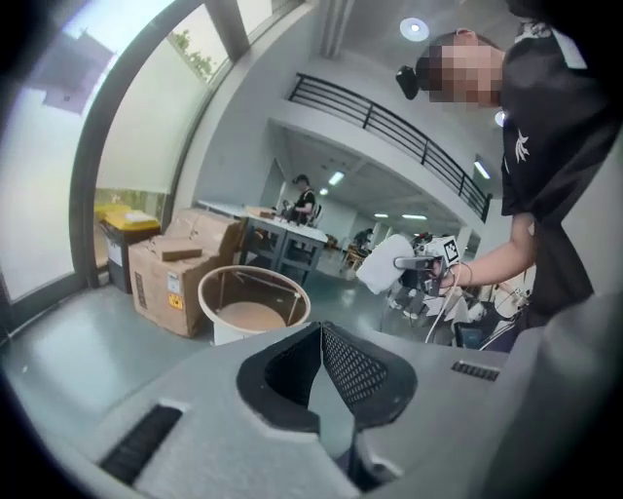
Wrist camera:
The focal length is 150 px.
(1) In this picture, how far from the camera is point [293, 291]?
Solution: 995 millimetres
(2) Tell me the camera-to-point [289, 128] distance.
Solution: 2225 millimetres
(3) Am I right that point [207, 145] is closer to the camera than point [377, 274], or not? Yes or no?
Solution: No
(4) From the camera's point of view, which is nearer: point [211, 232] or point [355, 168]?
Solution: Point [211, 232]
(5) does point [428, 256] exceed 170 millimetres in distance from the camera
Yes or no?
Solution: Yes
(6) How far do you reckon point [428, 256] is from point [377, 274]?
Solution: 151 millimetres
